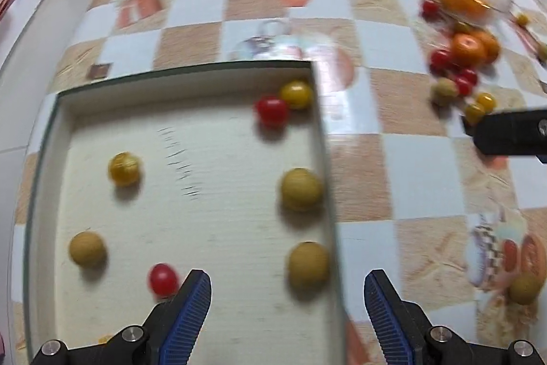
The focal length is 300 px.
To reach the red tomato near x=272, y=110, the tan round fruit near x=87, y=246 would have to move horizontally in the image, toward the right.
The way the red tomato near x=272, y=110 must go, vertically in the frame, to land at the tan round fruit near x=87, y=246 is down.
